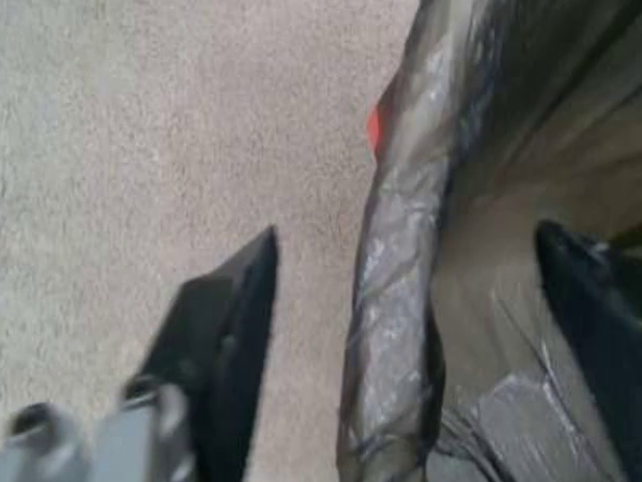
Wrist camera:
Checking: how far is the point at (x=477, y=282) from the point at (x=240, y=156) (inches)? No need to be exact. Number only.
7

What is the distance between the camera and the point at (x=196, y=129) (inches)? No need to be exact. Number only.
14

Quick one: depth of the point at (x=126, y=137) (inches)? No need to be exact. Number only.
14

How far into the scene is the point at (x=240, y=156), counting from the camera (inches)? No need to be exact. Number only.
14

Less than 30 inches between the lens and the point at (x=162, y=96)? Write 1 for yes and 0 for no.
1

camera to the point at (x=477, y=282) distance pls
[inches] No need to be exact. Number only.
12

